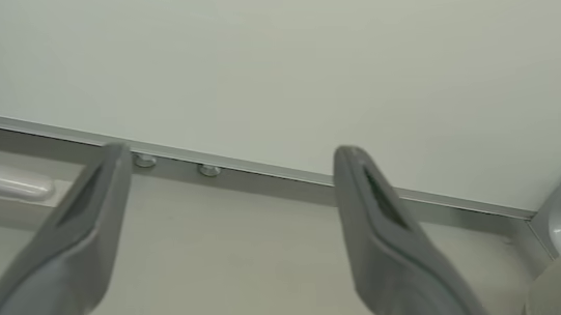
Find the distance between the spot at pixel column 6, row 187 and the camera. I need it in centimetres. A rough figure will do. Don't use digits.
fifty-eight centimetres
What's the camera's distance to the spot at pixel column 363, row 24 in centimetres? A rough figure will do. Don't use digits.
sixty-five centimetres
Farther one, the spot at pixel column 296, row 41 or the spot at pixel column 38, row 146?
the spot at pixel column 38, row 146
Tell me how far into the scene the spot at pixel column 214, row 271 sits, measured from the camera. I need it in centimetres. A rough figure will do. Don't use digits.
sixty-nine centimetres
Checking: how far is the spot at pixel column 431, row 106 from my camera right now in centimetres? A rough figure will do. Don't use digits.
seventy-five centimetres
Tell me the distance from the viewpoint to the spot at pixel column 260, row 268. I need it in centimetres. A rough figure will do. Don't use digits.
seventy-two centimetres
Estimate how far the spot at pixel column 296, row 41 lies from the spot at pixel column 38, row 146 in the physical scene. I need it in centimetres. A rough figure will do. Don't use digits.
forty-three centimetres
